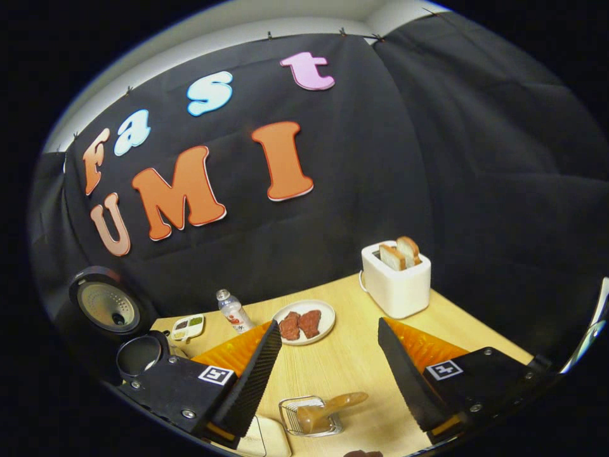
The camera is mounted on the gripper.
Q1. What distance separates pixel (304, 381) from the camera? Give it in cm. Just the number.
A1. 31.7

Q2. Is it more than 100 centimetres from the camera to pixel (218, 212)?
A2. No.

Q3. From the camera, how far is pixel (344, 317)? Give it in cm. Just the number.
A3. 51.2

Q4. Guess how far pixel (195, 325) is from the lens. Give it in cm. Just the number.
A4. 62.0

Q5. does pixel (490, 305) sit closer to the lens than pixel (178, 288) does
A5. Yes.

